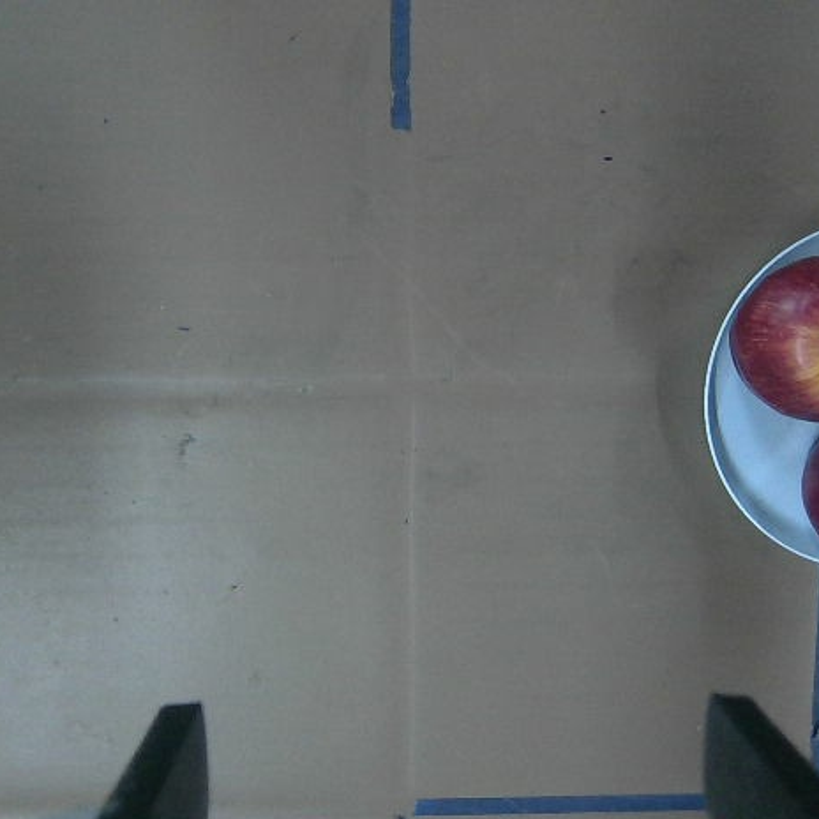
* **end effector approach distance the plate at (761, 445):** 278 millimeters
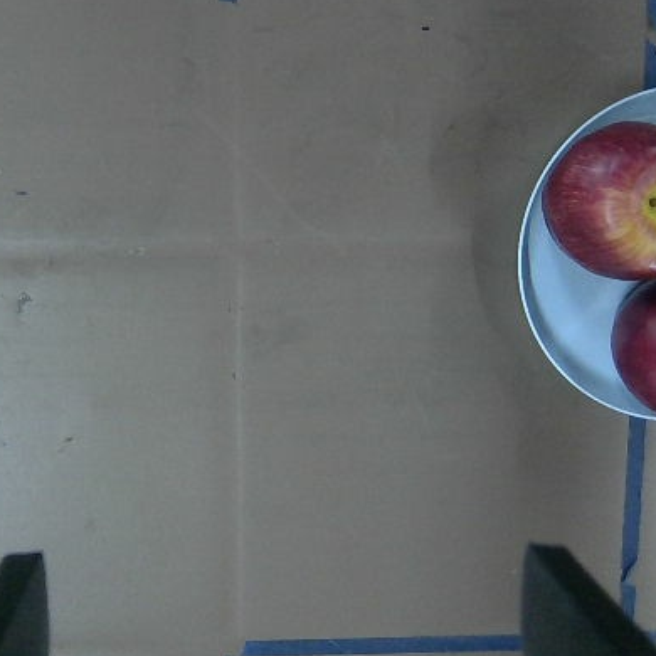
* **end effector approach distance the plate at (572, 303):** 278 millimeters
